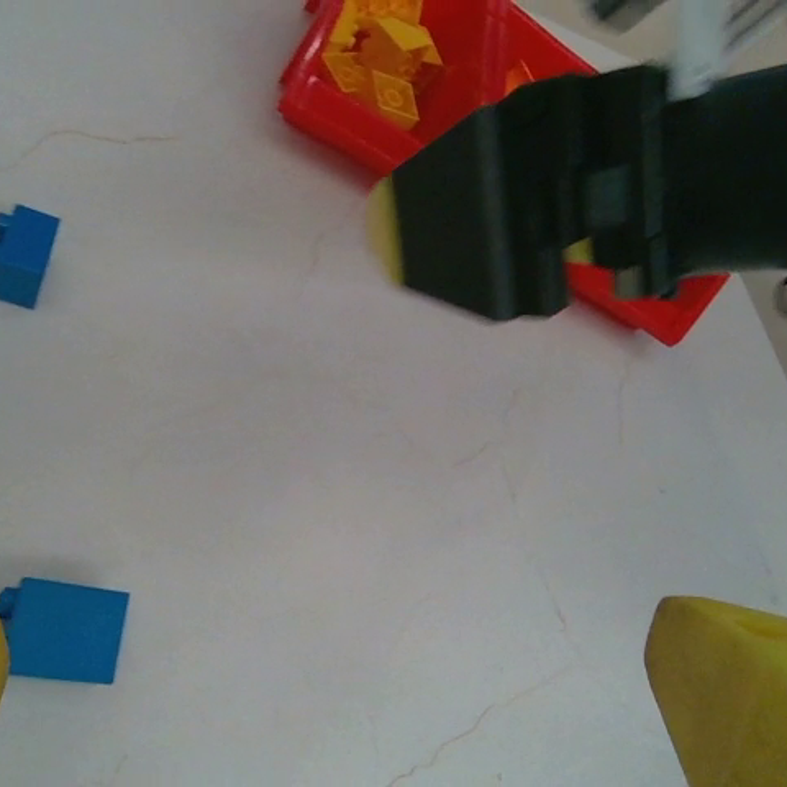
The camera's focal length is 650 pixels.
Must the end effector translate rightward to align with the blue lego at (63, 630)? True or false?
false
Please report the distance between the lens and the blue lego at (63, 630). (Unit: cm) A rough figure will do. Digits only.
22
